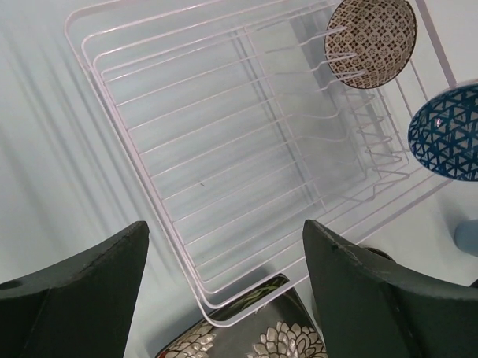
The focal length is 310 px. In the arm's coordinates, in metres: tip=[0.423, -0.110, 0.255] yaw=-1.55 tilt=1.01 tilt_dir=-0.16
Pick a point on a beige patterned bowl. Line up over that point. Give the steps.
Beige patterned bowl: at (380, 31)
Where the gripper would land: (173, 225)
Error right in the image ≈ 0.258 m
Error up in the image ≈ 0.253 m
Image right, in the arm's axes = (cos(yaw), sin(yaw)) = (cos(-1.55), sin(-1.55)) = (0.021, -1.000)
Image up, in the arm's axes = (-sin(yaw), cos(yaw)) = (1.000, 0.021)
Move = error right × image right + error up × image up = 0.258 × (0.021, -1.000) + 0.253 × (1.000, 0.021) = (0.258, -0.253) m
Target = tip + move = (0.423, -0.110) + (0.258, -0.253) = (0.681, -0.363) m
Distance to move = √(0.258² + (-0.253)²) = 0.361 m
Already lined up (within 0.02 m)? 0.361 ≥ 0.02, so no
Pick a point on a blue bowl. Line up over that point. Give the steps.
Blue bowl: at (443, 127)
Where the gripper would land: (173, 225)
Error right in the image ≈ 0.271 m
Error up in the image ≈ 0.103 m
Image right, in the arm's axes = (cos(yaw), sin(yaw)) = (cos(-1.55), sin(-1.55)) = (0.021, -1.000)
Image up, in the arm's axes = (-sin(yaw), cos(yaw)) = (1.000, 0.021)
Move = error right × image right + error up × image up = 0.271 × (0.021, -1.000) + 0.103 × (1.000, 0.021) = (0.109, -0.269) m
Target = tip + move = (0.423, -0.110) + (0.109, -0.269) = (0.532, -0.379) m
Distance to move = √(0.109² + (-0.269)²) = 0.290 m
Already lined up (within 0.02 m)? 0.290 ≥ 0.02, so no
